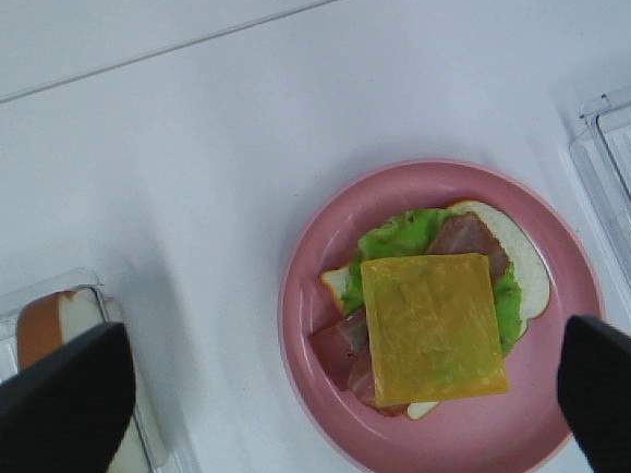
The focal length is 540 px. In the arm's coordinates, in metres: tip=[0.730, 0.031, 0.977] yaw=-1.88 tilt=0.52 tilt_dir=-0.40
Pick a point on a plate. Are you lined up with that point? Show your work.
Plate: at (473, 446)
Where the gripper would land: (318, 319)
Gap right in the image ≈ 0.102 m
Gap up in the image ≈ -0.080 m
Image right, in the arm's axes = (cos(yaw), sin(yaw)) = (cos(-1.88), sin(-1.88)) = (-0.304, -0.953)
Image up, in the arm's axes = (-sin(yaw), cos(yaw)) = (0.953, -0.304)
Move = gap right × image right + gap up × image up = 0.102 × (-0.304, -0.953) + (-0.080) × (0.953, -0.304) = (-0.107, -0.073) m
Goal = tip + move = (0.730, 0.031) + (-0.107, -0.073) = (0.623, -0.042) m
Length of the move = √((-0.107)² + (-0.073)²) = 0.130 m
Lined up (within 0.02 m)? 0.130 ≥ 0.02, so no
